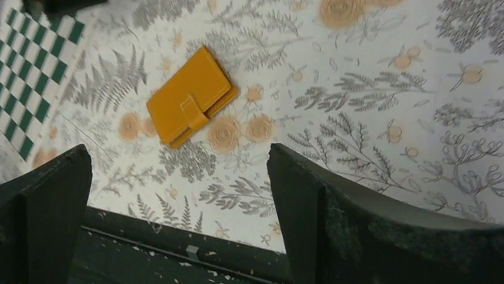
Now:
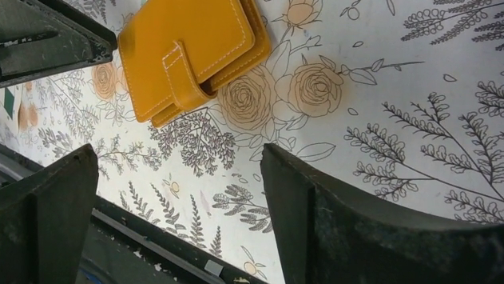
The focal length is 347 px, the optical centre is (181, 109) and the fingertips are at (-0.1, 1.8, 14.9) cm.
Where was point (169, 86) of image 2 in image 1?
[185, 117]
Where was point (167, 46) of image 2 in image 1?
[183, 98]
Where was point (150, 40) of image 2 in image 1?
[172, 96]
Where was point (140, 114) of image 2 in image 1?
[164, 140]
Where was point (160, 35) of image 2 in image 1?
[178, 93]
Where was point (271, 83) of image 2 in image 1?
[238, 127]
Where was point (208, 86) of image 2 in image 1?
[207, 114]
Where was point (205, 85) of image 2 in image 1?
[206, 113]
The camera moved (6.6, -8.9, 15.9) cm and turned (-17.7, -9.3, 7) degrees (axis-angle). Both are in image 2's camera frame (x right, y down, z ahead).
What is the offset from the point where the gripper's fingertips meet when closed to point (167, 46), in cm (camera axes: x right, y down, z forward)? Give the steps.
Same point in image 1: (183, 98)
Lens distortion: small
Without the rotation = (183, 98) rotated by (17.7, 9.3, -7) degrees = (234, -19)
Disparity in x = 234 - 167 = 67 px
Pixels from centre = 234 - 181 = 53 px
Depth = (focal length * move right - pixels from centre * move ahead) / disparity = (347 * 6.6 - 53 * 15.9) / 67 = (2290.2 - 842.7) / 67 = 1447.5 / 67 = 21.6 cm
Right of the camera = (x - centre x) * depth / focal length = (167 - 181) * 21.6 / 347 = -0.9 cm
Down from the camera = (y - centre y) * depth / focal length = (46 - 109) * 21.6 / 347 = -3.9 cm
Offset = (right, down, depth) - fingertips = (-0.9, -3.9, 21.6) - (-0.1, 1.8, 14.9) = (-0.8, -5.7, 6.7) cm
Is that point where the fingertips would close? no
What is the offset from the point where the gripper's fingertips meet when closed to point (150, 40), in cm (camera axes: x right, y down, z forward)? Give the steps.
Same point in image 1: (172, 96)
Lens distortion: small
Without the rotation = (172, 96) rotated by (17.7, 9.3, -7) degrees = (222, -19)
Disparity in x = 222 - 150 = 72 px
Pixels from centre = 222 - 181 = 41 px
Depth = (focal length * move right - pixels from centre * move ahead) / disparity = (347 * 6.6 - 41 * 15.9) / 72 = (2290.2 - 651.9) / 72 = 1638.3 / 72 = 22.8 cm
Right of the camera = (x - centre x) * depth / focal length = (150 - 181) * 22.8 / 347 = -2.0 cm
Down from the camera = (y - centre y) * depth / focal length = (40 - 109) * 22.8 / 347 = -4.5 cm
Offset = (right, down, depth) - fingertips = (-2.0, -4.5, 22.8) - (-0.1, 1.8, 14.9) = (-1.9, -6.3, 7.9) cm
Is that point where the fingertips would close? no
